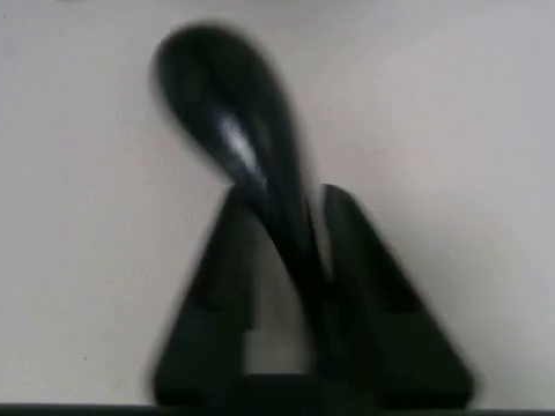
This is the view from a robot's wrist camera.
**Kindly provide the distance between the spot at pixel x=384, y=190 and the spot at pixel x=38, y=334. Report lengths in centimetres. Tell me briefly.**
roughly 14.7 cm

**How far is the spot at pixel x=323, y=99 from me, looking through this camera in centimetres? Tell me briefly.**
I'd say 17.4 cm.

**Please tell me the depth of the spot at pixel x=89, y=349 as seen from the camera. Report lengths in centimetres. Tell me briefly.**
The depth is 14.0 cm.

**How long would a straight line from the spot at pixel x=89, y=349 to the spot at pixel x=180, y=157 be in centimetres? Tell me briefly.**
Best guess: 8.2 cm.

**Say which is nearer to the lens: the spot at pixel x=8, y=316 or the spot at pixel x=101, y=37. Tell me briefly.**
The spot at pixel x=8, y=316, by the look of it.

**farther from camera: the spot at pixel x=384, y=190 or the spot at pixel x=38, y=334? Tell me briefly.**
I think the spot at pixel x=384, y=190.

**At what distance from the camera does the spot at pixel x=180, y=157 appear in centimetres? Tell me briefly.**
Roughly 15.7 cm from the viewpoint.

